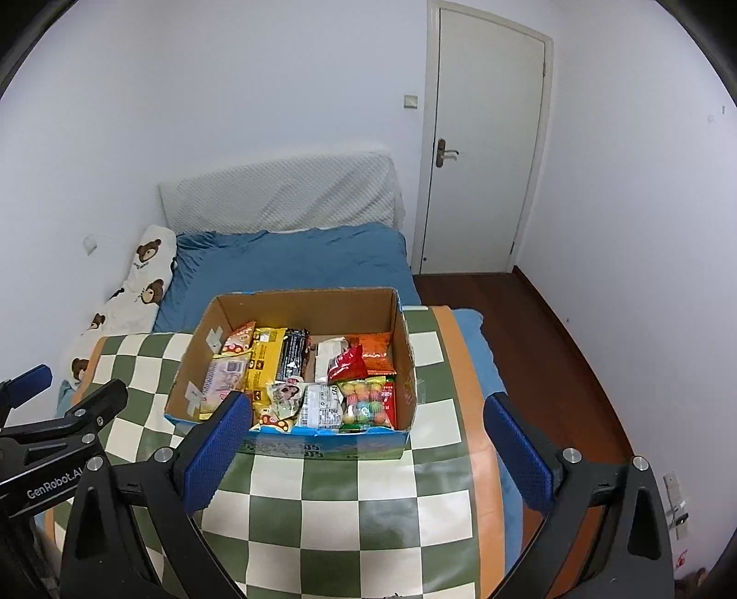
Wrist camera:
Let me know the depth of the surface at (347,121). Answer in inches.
It's 54.1 in away.
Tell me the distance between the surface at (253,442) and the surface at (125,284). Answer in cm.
It's about 140.6 cm.
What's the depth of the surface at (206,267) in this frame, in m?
Its depth is about 1.370 m.
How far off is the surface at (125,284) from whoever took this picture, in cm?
I'd estimate 109.5 cm.
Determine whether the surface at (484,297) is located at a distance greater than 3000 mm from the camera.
No
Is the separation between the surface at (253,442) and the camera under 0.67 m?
Yes
